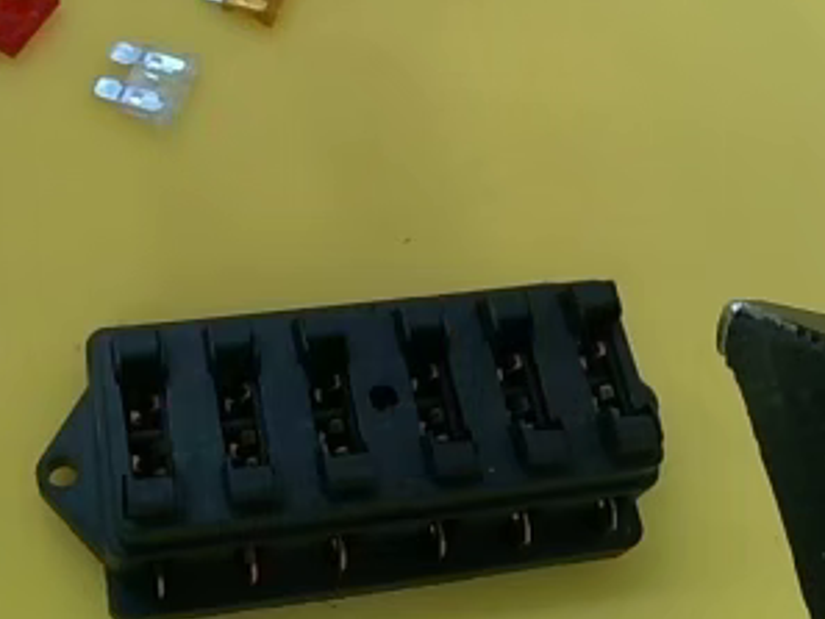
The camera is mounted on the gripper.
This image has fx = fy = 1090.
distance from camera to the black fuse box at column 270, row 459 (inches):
6.6
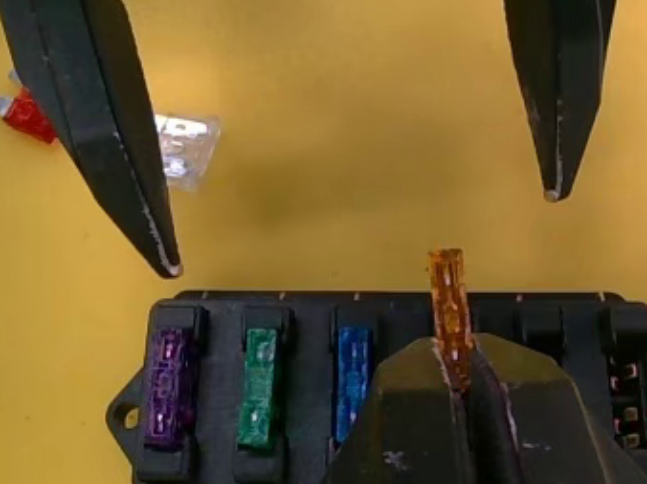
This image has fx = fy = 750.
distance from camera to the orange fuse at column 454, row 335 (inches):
3.7
